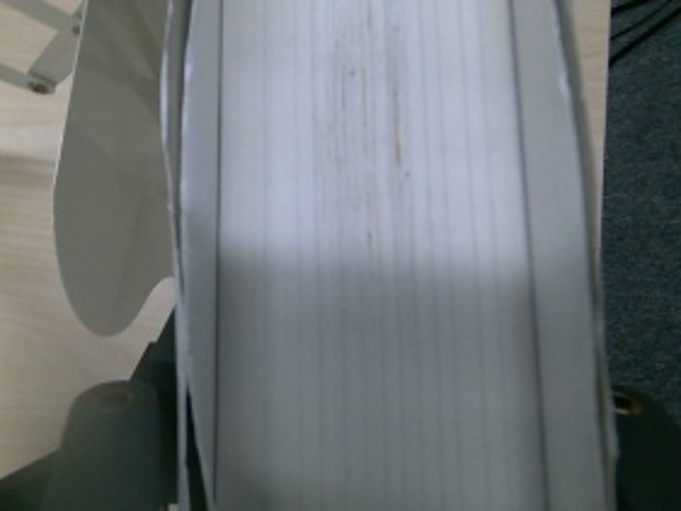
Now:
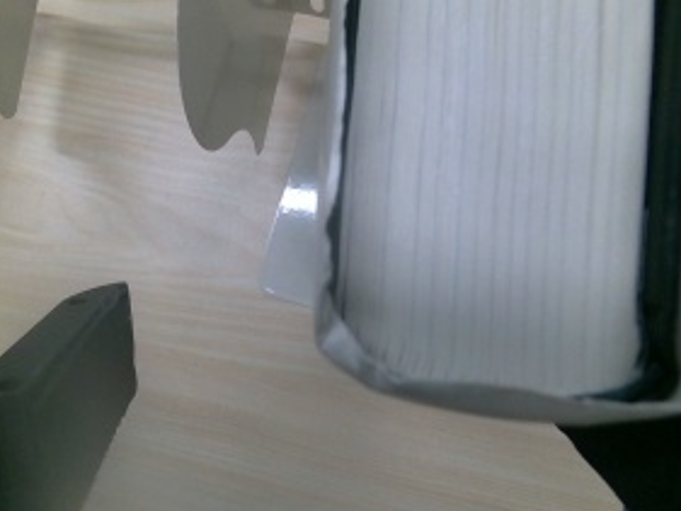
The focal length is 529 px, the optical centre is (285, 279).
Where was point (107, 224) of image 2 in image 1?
[36, 358]
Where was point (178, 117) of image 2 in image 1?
hidden
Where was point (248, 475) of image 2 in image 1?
out of view
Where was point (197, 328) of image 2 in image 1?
hidden
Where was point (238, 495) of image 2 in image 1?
out of view
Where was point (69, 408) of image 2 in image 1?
on the gripper
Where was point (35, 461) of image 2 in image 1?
on the gripper
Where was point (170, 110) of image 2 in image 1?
hidden
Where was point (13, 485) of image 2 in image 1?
on the gripper
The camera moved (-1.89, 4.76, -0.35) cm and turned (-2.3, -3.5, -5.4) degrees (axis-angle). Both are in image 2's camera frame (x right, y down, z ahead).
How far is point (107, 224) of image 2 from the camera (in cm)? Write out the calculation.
In image 1: (36, 358)
Lens distortion: small
With the camera's turn undone = (36, 358) rotated by (2.3, 3.5, 5.4) degrees = (70, 313)
Disparity in y = 313 - 224 = 89 px
Pixels from centre = 313 - 279 = 34 px
Depth = (focal length * move down - pixels from centre * move ahead) / disparity = (529 * 4.76 - 34 * (-0.35)) / 89 = (2518.04 - (-11.9)) / 89 = 2529.94 / 89 = 28.4 cm
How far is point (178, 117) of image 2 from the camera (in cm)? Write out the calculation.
In image 1: hidden, so can't triangulate
Depth by eye: about 28.2 cm
